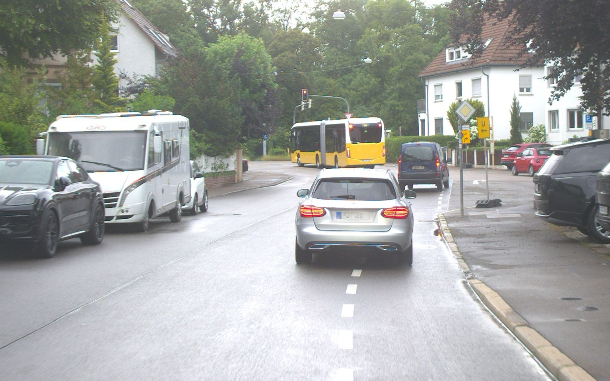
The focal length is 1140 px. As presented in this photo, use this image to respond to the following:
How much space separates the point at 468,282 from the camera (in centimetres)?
1510

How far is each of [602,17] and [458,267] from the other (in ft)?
17.1

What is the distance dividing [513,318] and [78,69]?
4033cm

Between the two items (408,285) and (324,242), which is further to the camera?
(324,242)

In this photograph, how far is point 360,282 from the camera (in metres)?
15.0

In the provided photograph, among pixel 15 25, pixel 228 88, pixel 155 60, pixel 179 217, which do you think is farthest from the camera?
pixel 155 60

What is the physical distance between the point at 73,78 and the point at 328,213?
91.2ft

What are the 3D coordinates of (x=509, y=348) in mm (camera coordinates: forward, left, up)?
(9643, -1735, -1334)

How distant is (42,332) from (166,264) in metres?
6.38

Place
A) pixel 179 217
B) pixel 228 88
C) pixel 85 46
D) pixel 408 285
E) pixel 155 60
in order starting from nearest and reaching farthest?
1. pixel 408 285
2. pixel 179 217
3. pixel 85 46
4. pixel 228 88
5. pixel 155 60

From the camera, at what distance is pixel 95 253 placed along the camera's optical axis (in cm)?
1886

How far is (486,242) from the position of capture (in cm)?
2156

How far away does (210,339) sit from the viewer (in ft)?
33.3

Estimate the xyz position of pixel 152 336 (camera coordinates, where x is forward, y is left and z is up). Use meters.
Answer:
(10.37, 1.39, -1.32)

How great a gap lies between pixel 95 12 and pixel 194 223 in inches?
756

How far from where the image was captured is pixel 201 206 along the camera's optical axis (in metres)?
31.0

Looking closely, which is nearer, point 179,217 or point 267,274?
point 267,274

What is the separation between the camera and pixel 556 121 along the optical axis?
79.6 meters

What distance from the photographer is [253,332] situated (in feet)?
35.2

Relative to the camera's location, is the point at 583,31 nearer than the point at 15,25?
Yes

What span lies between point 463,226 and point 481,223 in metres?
1.24

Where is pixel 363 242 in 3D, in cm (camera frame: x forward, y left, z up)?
(1585, -81, -72)

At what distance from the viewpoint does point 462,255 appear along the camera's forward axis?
62.1 feet
